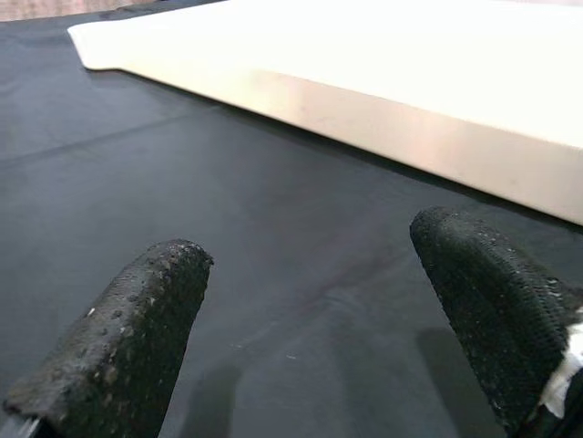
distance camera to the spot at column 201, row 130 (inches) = 11.1
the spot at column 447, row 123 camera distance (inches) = 7.7
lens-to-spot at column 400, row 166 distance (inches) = 9.2
